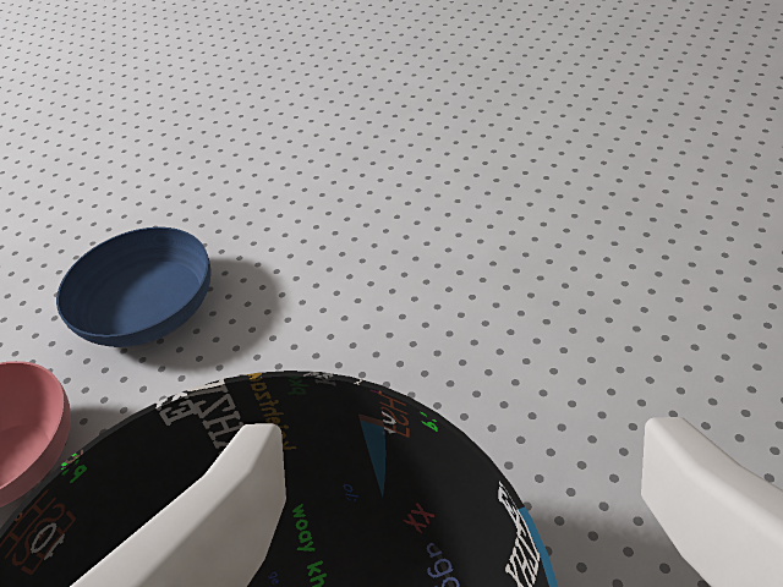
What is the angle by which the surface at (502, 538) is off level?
82 deg.
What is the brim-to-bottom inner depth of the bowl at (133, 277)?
2 cm.
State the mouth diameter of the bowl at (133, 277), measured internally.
9 cm.
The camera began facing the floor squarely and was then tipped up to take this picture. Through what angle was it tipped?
43 deg.
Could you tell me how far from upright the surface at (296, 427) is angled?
9 deg.
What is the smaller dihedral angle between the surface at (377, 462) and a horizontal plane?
74 deg.
